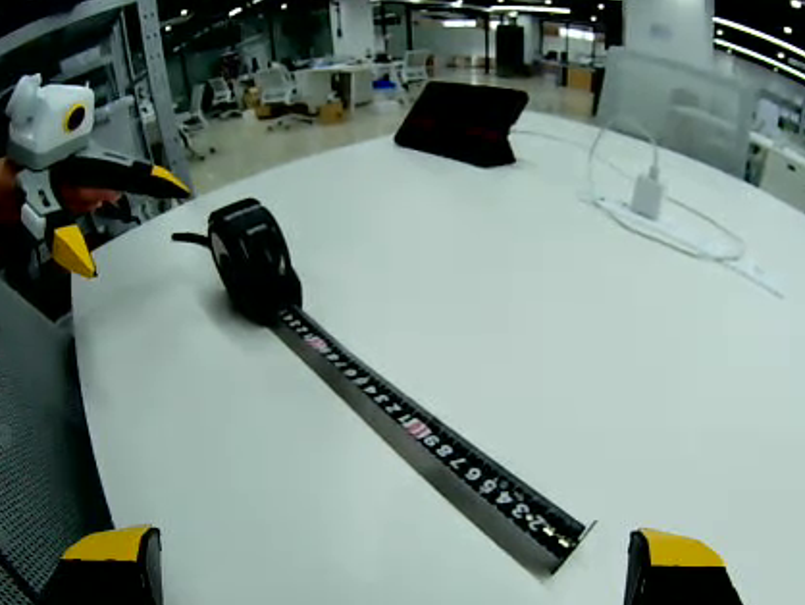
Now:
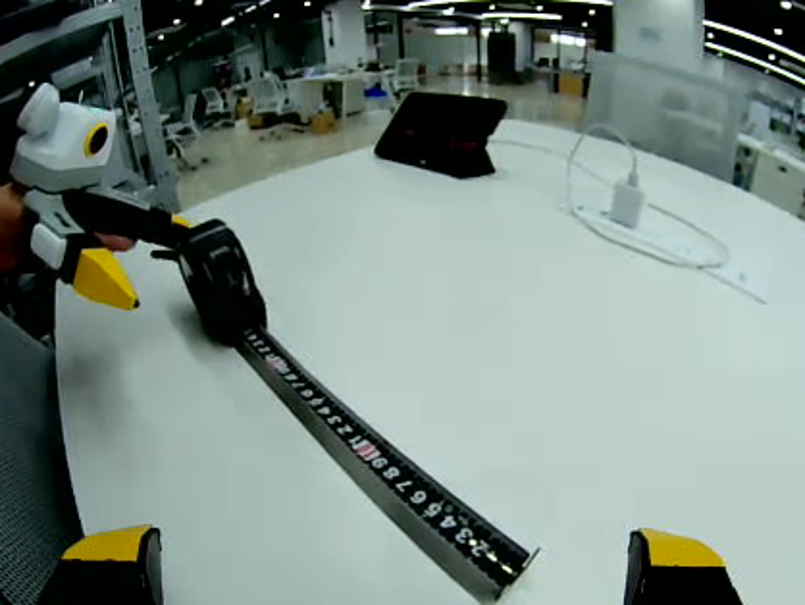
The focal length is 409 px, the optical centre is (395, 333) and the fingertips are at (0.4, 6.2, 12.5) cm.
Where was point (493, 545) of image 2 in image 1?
[549, 519]
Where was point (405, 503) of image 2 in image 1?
[460, 480]
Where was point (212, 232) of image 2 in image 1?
[248, 210]
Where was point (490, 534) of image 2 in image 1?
[546, 509]
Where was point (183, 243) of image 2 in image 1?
[217, 221]
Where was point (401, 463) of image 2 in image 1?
[454, 441]
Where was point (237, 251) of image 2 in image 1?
[274, 229]
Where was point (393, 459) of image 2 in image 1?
[445, 437]
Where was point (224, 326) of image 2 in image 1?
[258, 305]
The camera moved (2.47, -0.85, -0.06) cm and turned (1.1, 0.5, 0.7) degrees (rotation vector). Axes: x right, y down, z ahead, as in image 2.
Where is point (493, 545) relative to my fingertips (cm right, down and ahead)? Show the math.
Match in image 1: (549, 519)
Lens distortion: too large to triangulate
Depth ≈ 16.1 cm
Right of the camera ≈ 4.4 cm
Down from the camera ≈ 9.4 cm
Offset = (right, down, depth) - fingertips = (4.4, 9.4, 16.1) - (0.4, 6.2, 12.5) = (4.0, 3.2, 3.6) cm
Is that point where the fingertips would close? no
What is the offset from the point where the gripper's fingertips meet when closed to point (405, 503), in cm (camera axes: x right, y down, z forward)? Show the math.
Match in image 1: (460, 480)
Lens distortion: small
With the camera's turn undone = (460, 480) rotated by (-1.1, -0.5, -0.7) degrees = (459, 488)
Disparity in x = 459 - 405 = 54 px
Pixels from centre = 459 - 395 = 64 px
Depth = (focal length × move right - pixels from centre × move ahead) / disparity = (409 × 2.47 - 64 × (-0.06)) / 54 = (1010.23 - (-3.84)) / 54 = 1014.07 / 54 = 18.8 cm
Right of the camera ≈ 0.5 cm
Down from the camera ≈ 8.3 cm
Offset = (right, down, depth) - fingertips = (0.5, 8.3, 18.8) - (0.4, 6.2, 12.5) = (0.1, 2.1, 6.3) cm
Is that point where the fingertips would close? no
